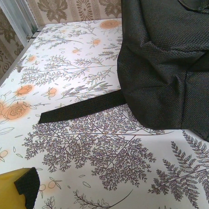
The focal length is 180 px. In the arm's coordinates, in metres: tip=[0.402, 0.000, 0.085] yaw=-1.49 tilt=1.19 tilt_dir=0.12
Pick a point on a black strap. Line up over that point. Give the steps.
Black strap: pixel (83, 107)
Spot straight below the gripper: (133, 208)
Error right in the picture ≈ -0.057 m
Error up in the picture ≈ 0.113 m
Picture right, in the arm's axes = (cos(yaw), sin(yaw)) = (cos(-1.49), sin(-1.49)) = (0.081, -0.997)
Picture up, in the arm's axes = (-sin(yaw), cos(yaw)) = (0.997, 0.081)
Move = error right × picture right + error up × picture up = -0.057 × (0.081, -0.997) + 0.113 × (0.997, 0.081) = (0.108, 0.066) m
Goal = tip + move = (0.402, 0.000) + (0.108, 0.066) = (0.510, 0.066) m
Distance to move = √(0.108² + 0.066²) = 0.127 m
Lined up to begin with (within 0.02 m)? 0.127 ≥ 0.02, so no
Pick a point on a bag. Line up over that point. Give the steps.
Bag: pixel (192, 64)
Spot straight below the gripper: (133, 208)
Error right in the picture ≈ 0.048 m
Error up in the picture ≈ 0.063 m
Picture right, in the arm's axes = (cos(yaw), sin(yaw)) = (cos(-1.49), sin(-1.49)) = (0.081, -0.997)
Picture up, in the arm's axes = (-sin(yaw), cos(yaw)) = (0.997, 0.081)
Move = error right × picture right + error up × picture up = 0.048 × (0.081, -0.997) + 0.063 × (0.997, 0.081) = (0.067, -0.043) m
Goal = tip + move = (0.402, 0.000) + (0.067, -0.043) = (0.469, -0.043) m
Distance to move = √(0.067² + (-0.043)²) = 0.080 m
Lined up to begin with (within 0.02 m)? 0.080 ≥ 0.02, so no
